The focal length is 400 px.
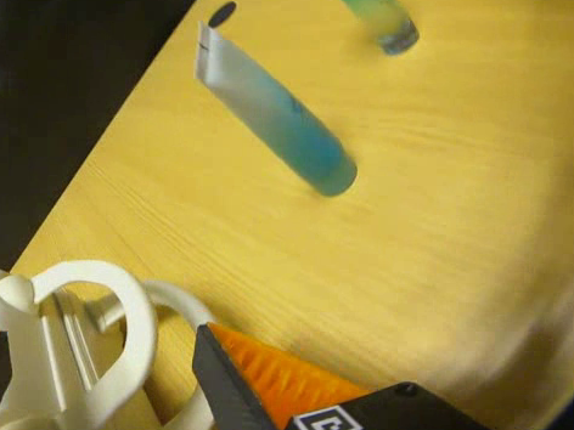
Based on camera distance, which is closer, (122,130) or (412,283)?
(412,283)

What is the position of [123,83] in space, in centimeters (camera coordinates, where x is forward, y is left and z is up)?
(48.5, 22.4, 21.7)

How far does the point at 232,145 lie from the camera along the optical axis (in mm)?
332

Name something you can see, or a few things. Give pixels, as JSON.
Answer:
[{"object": "worktop", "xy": [484, 214]}]

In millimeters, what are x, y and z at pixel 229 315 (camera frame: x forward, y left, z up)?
(244, 33, -74)

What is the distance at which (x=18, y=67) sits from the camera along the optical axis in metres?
0.371

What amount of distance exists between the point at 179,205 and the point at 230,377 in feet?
0.803

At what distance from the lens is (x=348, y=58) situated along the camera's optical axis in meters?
0.297

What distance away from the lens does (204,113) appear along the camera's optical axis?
38.0 centimetres

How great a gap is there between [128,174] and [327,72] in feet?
0.844

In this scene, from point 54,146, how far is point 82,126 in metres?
0.052

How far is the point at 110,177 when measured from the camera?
42.9 centimetres

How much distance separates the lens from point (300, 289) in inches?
9.02

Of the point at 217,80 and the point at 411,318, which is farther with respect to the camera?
the point at 411,318

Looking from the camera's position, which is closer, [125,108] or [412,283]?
[412,283]

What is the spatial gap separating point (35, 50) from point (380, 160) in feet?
1.472

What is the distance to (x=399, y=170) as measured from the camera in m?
0.231

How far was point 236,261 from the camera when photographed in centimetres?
26.6
